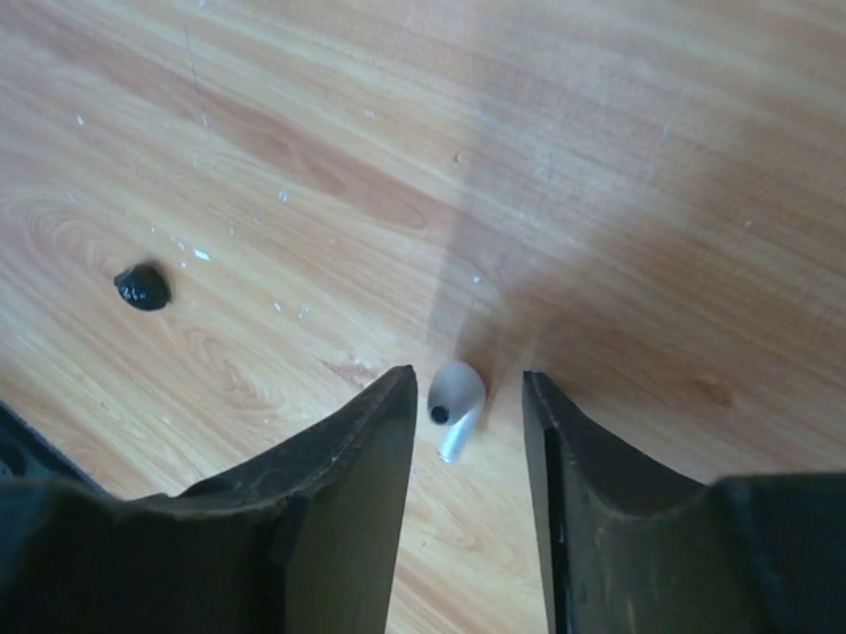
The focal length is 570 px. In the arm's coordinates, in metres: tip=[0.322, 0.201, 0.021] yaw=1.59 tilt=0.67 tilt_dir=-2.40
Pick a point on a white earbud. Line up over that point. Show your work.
White earbud: pixel (454, 400)
Where the gripper would land: (489, 367)
Offset right in the image ~ -0.008 m
Offset up in the image ~ -0.010 m
Image right, in the arm's axes = (cos(yaw), sin(yaw)) = (cos(1.59), sin(1.59)) = (-0.019, 1.000)
Image up, in the arm's axes = (-sin(yaw), cos(yaw)) = (-1.000, -0.019)
Move = offset right * image right + offset up * image up = -0.008 * (-0.019, 1.000) + (-0.010) * (-1.000, -0.019) = (0.010, -0.008) m
Target = tip + move = (0.322, 0.201) + (0.010, -0.008) = (0.332, 0.193) m
Distance to move = sqrt(0.010**2 + (-0.008)**2) = 0.013 m
Lined up before moving (within 0.02 m)? 0.013 < 0.02, so yes
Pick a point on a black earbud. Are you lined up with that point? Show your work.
Black earbud: pixel (143, 285)
Where the gripper would land: (489, 367)
Offset right in the image ~ -0.147 m
Offset up in the image ~ 0.003 m
Image right, in the arm's axes = (cos(yaw), sin(yaw)) = (cos(1.59), sin(1.59)) = (-0.019, 1.000)
Image up, in the arm's axes = (-sin(yaw), cos(yaw)) = (-1.000, -0.019)
Move = offset right * image right + offset up * image up = -0.147 * (-0.019, 1.000) + 0.003 * (-1.000, -0.019) = (0.000, -0.147) m
Target = tip + move = (0.322, 0.201) + (0.000, -0.147) = (0.322, 0.054) m
Distance to move = sqrt(0.000**2 + (-0.147)**2) = 0.147 m
Lined up (within 0.02 m)? 0.147 >= 0.02, so no
